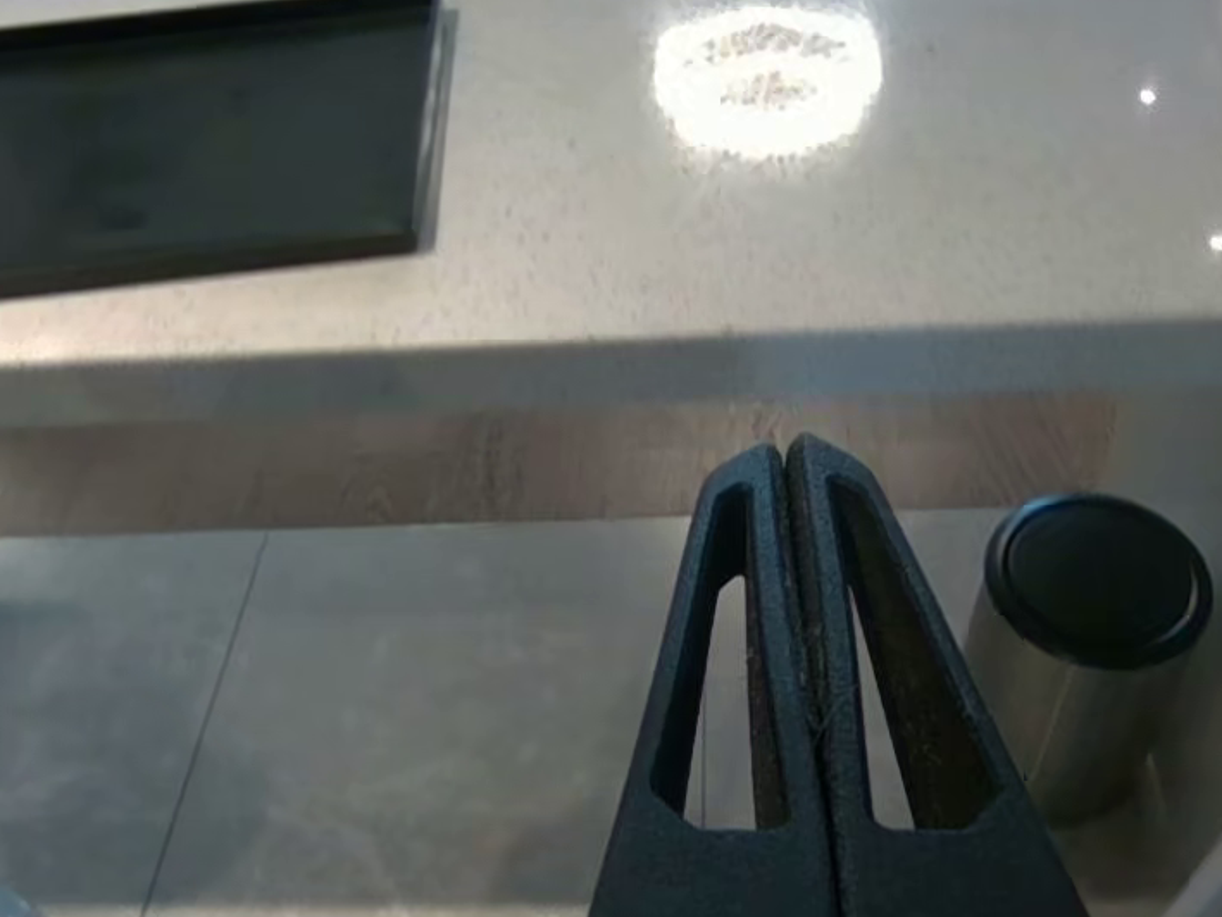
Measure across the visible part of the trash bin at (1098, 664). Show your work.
Actual span ≈ 18.5 cm
Edge pixels: (974, 610), (1169, 695)
Apparent span = √((1169 - 974)² + (695 - 610)²) = 213 px
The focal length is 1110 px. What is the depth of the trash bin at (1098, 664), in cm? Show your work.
Depth = focal length × actual span / apparent span = 1110 × 18.5 / 213 = 96.4 cm
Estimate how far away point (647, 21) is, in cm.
62.4
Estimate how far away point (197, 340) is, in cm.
46.9
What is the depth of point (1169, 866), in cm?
112.2
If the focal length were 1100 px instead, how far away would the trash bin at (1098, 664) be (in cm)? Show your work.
Depth = focal length × actual span / apparent span = 1100 × 18.5 / 213 = 95.5 cm
